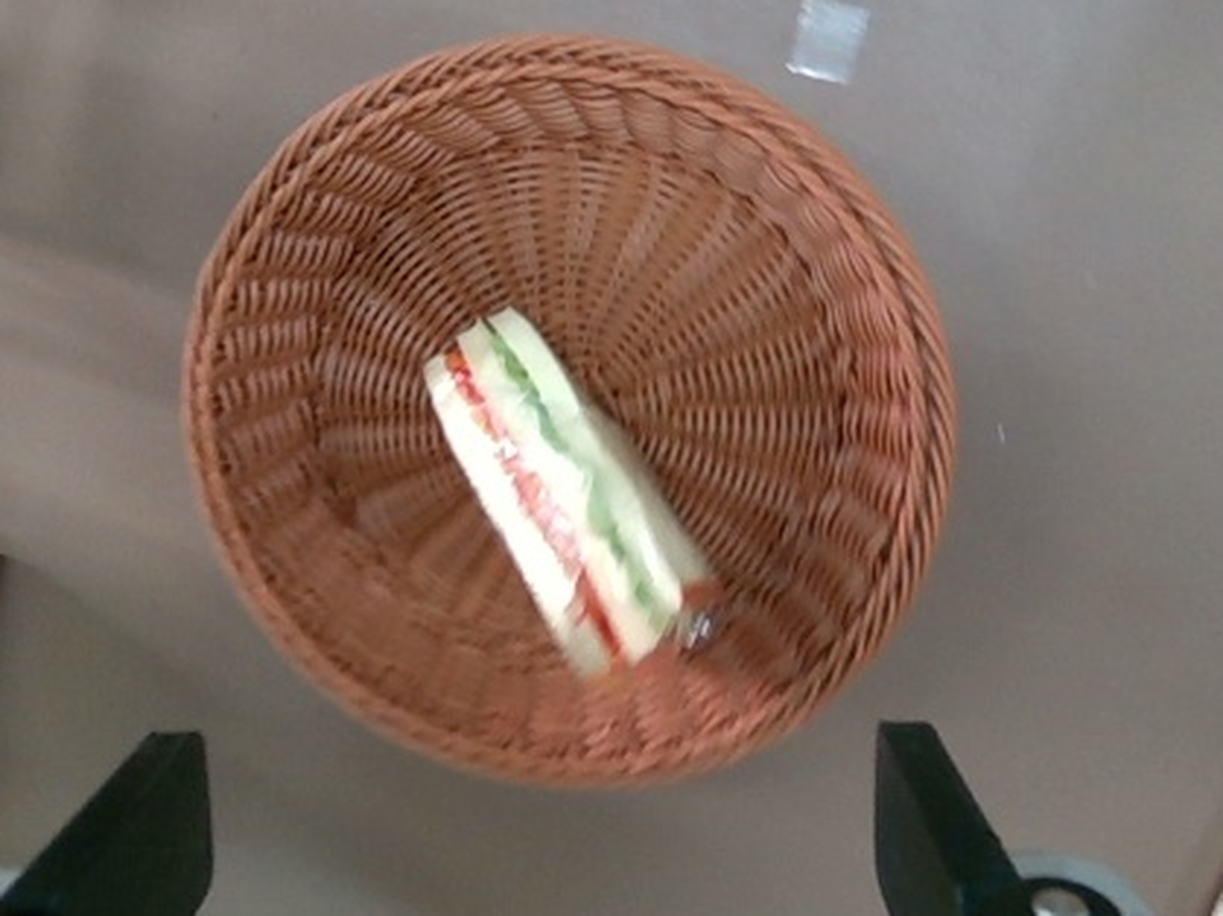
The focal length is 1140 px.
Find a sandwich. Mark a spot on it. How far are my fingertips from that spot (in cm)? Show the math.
Where the fingertips would meet: at (534, 690), depth ≈ 16.3 cm
Sandwich: at (561, 491), depth ≈ 39.6 cm
Ahead = object depth - fingertip depth = 39.6 - 16.3 = 23.3 cm
Right of the fingertips ≈ -0.8 cm
Down from the fingertips ≈ 0.5 cm
Straight-line distance = √(ahead² + right² + down²) = √(23.3² + (-0.8)² + 0.5²) = 23.3 cm
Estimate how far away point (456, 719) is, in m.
0.467
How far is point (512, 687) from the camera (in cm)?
48.0
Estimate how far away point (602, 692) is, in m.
0.479
